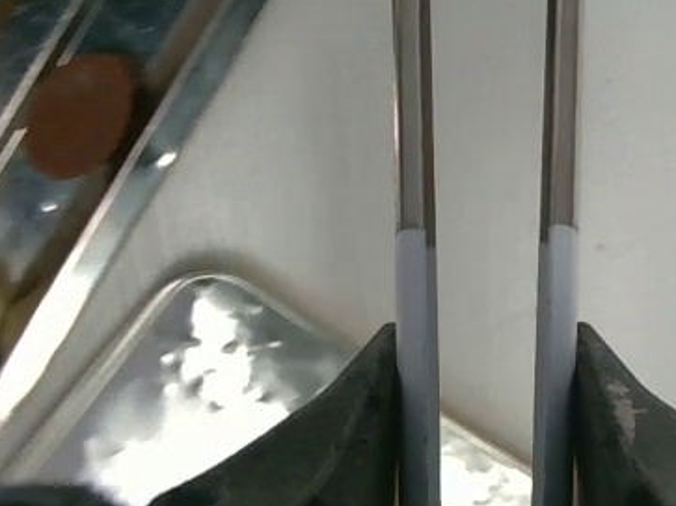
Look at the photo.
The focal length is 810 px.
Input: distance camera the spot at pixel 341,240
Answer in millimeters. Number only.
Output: 266
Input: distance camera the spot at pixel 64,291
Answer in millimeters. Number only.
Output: 258
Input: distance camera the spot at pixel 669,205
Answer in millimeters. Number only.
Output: 269
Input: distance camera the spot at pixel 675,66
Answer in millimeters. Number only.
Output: 259
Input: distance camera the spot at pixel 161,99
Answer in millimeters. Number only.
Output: 246
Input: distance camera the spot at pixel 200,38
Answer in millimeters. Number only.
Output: 245
